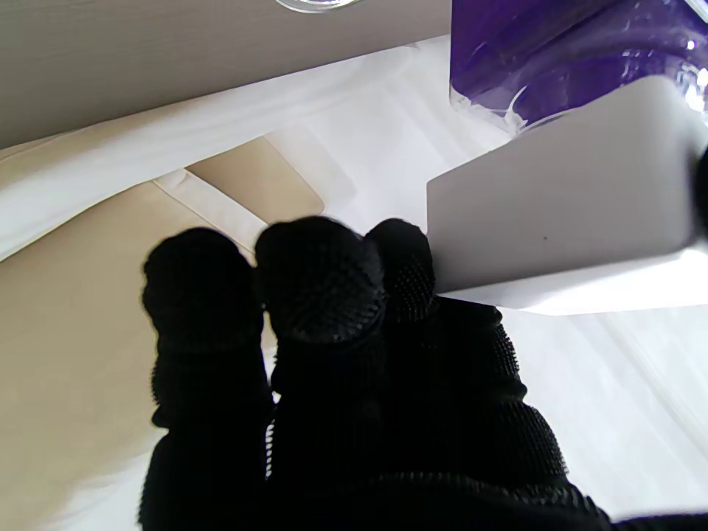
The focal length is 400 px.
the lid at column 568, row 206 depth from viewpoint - 2.9 inches
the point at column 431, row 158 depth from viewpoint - 21.0 inches
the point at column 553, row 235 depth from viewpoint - 3.0 inches
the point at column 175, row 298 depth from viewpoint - 2.7 inches
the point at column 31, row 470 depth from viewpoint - 12.1 inches
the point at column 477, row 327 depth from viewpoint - 4.2 inches
